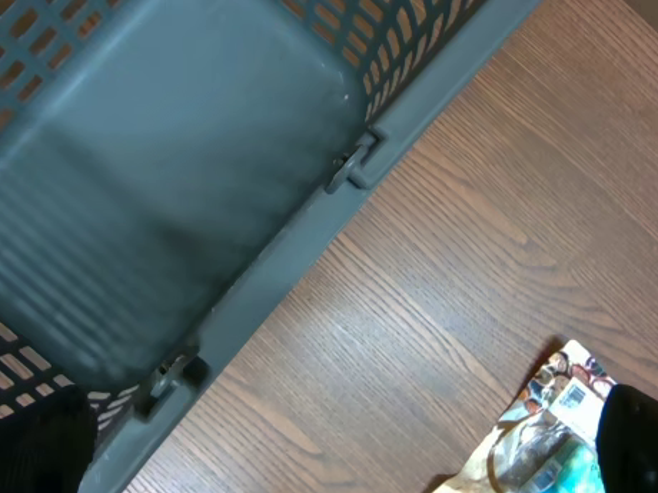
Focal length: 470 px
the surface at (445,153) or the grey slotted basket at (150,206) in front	the grey slotted basket at (150,206)
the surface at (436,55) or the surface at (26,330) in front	the surface at (436,55)
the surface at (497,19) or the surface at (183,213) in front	the surface at (497,19)
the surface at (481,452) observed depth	17 in
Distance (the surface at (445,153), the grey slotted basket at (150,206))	11 in
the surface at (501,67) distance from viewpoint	19 in
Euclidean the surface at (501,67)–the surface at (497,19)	13 in
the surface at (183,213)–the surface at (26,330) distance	6 in
